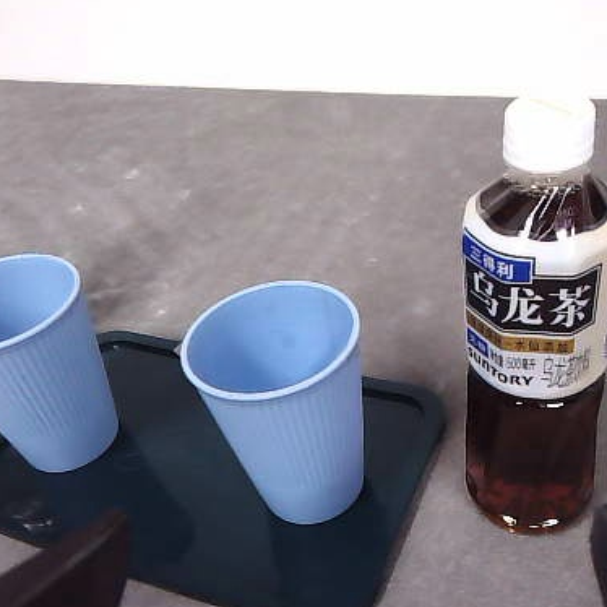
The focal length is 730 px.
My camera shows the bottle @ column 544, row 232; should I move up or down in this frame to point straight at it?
I'd say up.
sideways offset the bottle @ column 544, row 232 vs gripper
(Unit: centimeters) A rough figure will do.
6 cm right or so.
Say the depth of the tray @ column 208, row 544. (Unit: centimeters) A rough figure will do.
38 cm, roughly.
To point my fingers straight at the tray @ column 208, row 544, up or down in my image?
It's down.
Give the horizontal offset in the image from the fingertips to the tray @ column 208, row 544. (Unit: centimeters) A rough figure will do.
Approximately 8 cm left.
